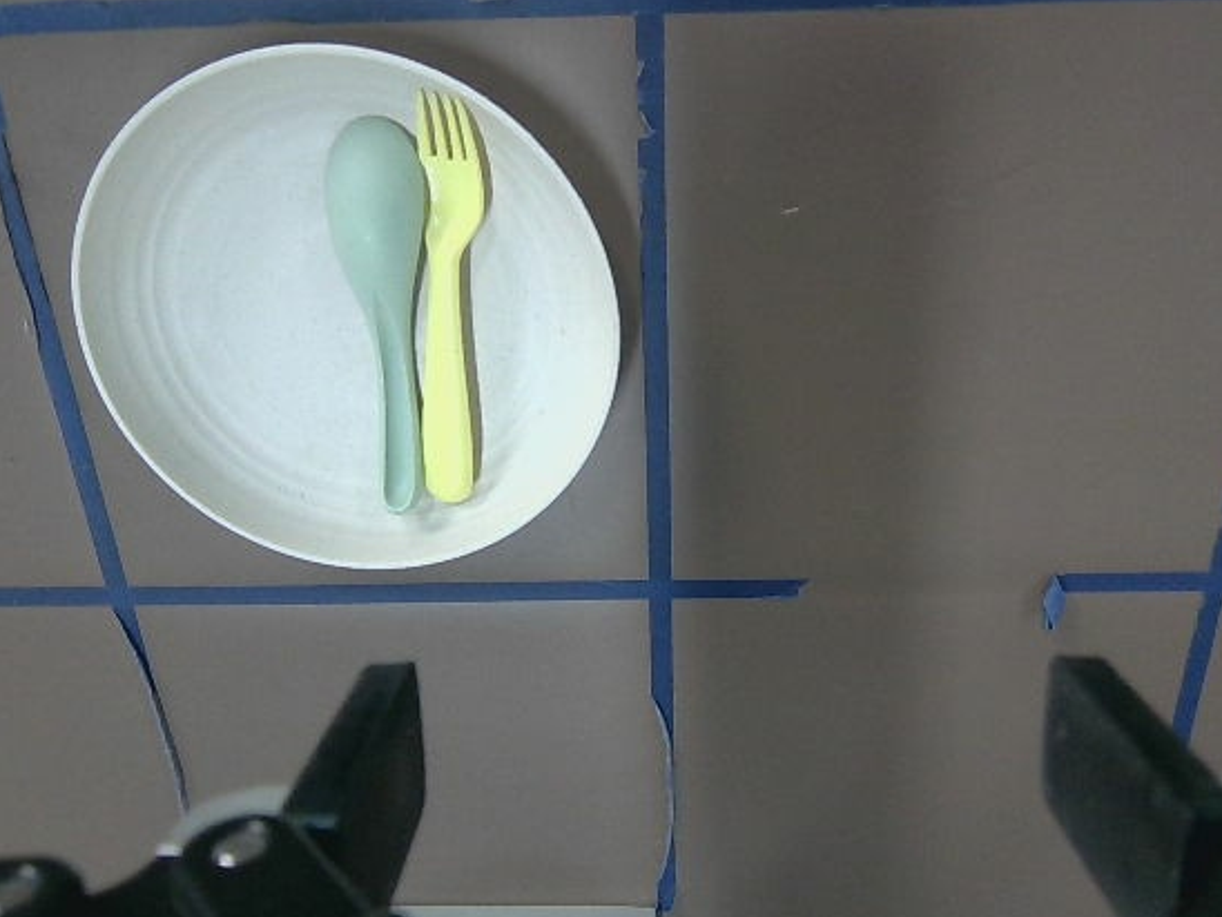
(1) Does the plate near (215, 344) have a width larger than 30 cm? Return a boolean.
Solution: False
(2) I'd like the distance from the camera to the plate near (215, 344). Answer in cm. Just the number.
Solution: 40.4
